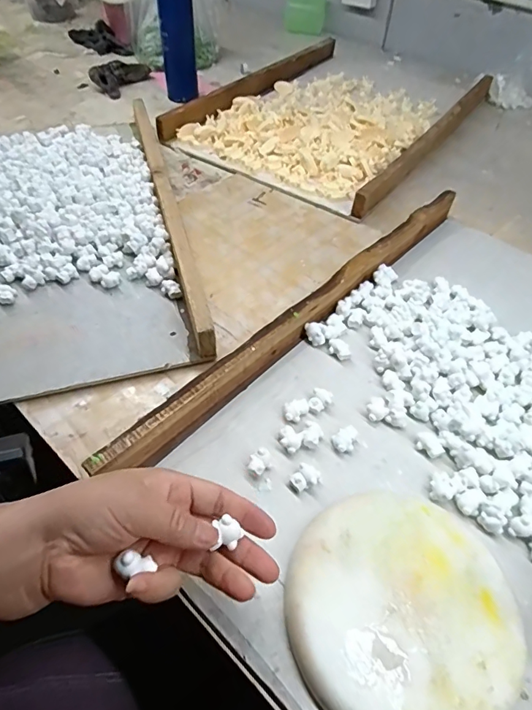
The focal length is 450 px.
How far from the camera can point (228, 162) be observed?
736mm

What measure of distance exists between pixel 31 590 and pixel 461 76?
4.119 ft

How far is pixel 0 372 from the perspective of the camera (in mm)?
438

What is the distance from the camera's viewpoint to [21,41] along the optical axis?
1.071 m

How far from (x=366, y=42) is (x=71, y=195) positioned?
0.990 metres

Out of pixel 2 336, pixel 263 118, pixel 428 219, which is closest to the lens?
pixel 2 336

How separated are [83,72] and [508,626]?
3.998ft

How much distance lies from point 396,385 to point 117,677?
1.284 ft

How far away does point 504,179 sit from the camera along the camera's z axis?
765mm

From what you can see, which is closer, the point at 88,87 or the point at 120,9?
the point at 88,87

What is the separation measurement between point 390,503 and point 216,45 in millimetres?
1113

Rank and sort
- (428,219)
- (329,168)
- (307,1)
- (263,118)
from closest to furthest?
1. (428,219)
2. (329,168)
3. (263,118)
4. (307,1)

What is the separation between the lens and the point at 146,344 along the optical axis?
47.1 centimetres

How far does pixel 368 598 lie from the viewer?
1.051ft

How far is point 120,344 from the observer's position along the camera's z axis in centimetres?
46.9

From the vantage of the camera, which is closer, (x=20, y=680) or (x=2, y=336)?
(x=20, y=680)

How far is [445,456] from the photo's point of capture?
0.411m

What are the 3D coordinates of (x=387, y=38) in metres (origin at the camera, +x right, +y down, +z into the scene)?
(0.315, -0.819, 1.161)

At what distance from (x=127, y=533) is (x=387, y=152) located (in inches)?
27.81

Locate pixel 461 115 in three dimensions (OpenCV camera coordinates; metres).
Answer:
(0.370, -0.453, 0.850)

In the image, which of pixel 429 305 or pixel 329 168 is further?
pixel 329 168

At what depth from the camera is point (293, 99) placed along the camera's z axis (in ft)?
2.953

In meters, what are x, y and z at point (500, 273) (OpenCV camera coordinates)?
(0.306, -0.107, 0.586)
